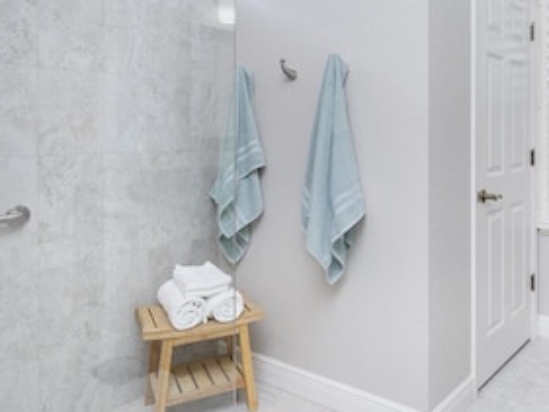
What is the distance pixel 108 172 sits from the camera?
208 cm

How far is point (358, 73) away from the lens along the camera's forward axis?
2.12 metres

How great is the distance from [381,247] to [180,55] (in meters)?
1.10

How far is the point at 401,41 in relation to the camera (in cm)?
195

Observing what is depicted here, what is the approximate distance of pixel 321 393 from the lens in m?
2.45

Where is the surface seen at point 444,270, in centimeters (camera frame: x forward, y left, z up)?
(210, -71, -26)

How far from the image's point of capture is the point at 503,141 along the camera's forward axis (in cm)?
243

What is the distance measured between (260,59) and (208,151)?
1.98 ft

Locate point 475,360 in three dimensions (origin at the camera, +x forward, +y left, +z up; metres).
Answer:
(2.34, -0.92, -0.69)

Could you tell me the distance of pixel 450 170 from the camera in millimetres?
2073

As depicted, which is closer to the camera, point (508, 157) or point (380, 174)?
point (380, 174)

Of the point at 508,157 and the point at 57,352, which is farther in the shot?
the point at 508,157

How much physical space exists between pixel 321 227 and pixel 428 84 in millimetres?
747

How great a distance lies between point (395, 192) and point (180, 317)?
3.13 ft

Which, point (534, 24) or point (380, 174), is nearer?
point (380, 174)

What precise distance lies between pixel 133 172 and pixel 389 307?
1.13m

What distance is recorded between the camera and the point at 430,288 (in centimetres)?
202

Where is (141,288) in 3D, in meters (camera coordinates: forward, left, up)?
(2.20, 0.47, -0.29)

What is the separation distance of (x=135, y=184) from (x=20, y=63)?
0.57 m

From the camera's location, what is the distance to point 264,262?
262cm

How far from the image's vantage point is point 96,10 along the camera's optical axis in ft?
6.40
